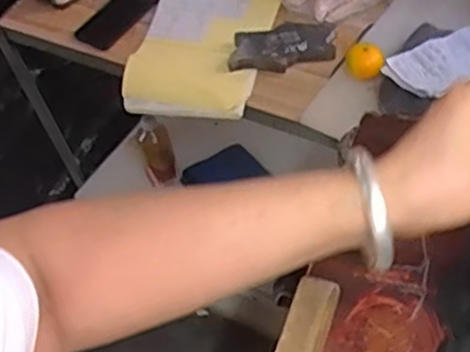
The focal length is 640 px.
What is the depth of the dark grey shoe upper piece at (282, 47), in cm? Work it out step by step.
Edge pixels: (231, 52), (336, 52)
Physical span ~ 16.4 cm
Span in pixels = 336 - 231 = 105 px
Depth = focal length * physical span / span in pixels = 640 * 16.4 / 105 = 100.0 cm
